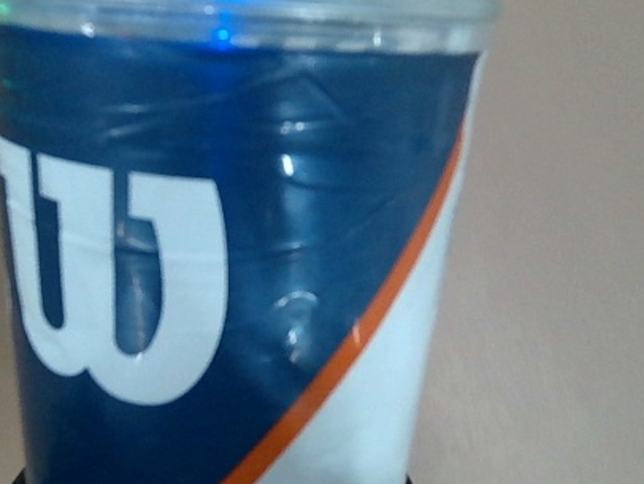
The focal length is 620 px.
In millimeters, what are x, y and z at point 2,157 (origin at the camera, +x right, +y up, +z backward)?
(-53, 14, -97)

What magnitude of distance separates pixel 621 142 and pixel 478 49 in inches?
6.66

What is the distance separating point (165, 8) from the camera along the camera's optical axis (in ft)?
0.274

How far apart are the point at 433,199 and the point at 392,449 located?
0.054 metres

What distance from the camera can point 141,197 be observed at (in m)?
0.088

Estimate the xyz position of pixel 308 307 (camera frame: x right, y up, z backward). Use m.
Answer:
(-0.002, -0.011, -0.101)

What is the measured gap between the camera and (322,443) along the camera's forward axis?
0.103 m

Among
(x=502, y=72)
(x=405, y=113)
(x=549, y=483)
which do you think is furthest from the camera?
(x=549, y=483)

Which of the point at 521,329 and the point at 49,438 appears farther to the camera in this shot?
the point at 521,329

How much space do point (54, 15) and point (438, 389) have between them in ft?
0.882

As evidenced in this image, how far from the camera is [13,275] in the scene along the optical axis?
100mm

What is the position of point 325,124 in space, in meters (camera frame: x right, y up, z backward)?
(0.000, 0.019, -0.097)

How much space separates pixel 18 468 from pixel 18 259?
0.846 ft

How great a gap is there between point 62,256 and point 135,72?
0.030m

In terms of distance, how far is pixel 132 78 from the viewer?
8.5cm

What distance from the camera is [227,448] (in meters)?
0.095

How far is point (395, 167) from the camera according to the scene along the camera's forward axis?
4.60 inches

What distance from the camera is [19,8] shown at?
0.087 meters

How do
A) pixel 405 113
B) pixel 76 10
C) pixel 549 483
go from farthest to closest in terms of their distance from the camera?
pixel 549 483 → pixel 405 113 → pixel 76 10

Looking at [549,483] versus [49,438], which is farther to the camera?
[549,483]

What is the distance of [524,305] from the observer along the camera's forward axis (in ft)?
1.024

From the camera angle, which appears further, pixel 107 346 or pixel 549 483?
pixel 549 483
